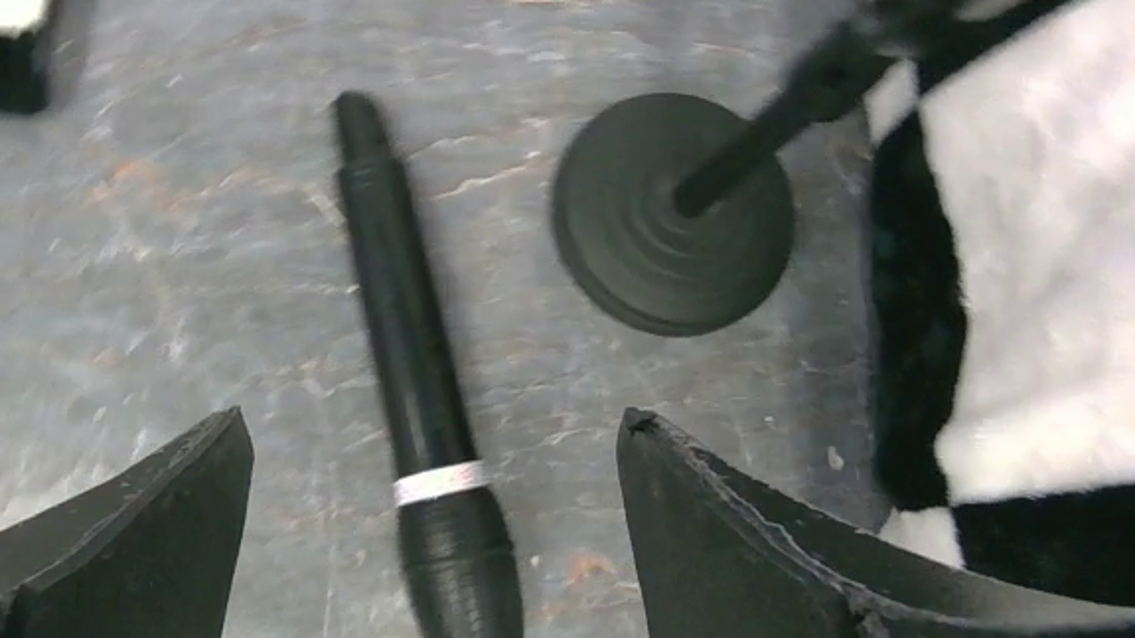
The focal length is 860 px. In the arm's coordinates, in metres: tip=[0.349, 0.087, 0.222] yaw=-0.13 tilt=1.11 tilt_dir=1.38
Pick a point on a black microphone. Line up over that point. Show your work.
Black microphone: pixel (454, 536)
Going straight down, the gripper lands at: (378, 483)
Offset right in the picture ~ 0.026 m
Offset up in the picture ~ -0.021 m
Picture right, in the arm's axes = (cos(yaw), sin(yaw)) = (cos(-0.13), sin(-0.13)) = (0.992, -0.130)
Picture up, in the arm's axes = (-sin(yaw), cos(yaw)) = (0.130, 0.992)
Move = offset right * picture right + offset up * picture up = 0.026 * (0.992, -0.130) + (-0.021) * (0.130, 0.992) = (0.023, -0.024) m
Target = tip + move = (0.349, 0.087) + (0.023, -0.024) = (0.372, 0.063) m
Length of the move = sqrt(0.023**2 + (-0.024)**2) = 0.033 m
Already lined up (within 0.02 m)? 0.033 >= 0.02, so no
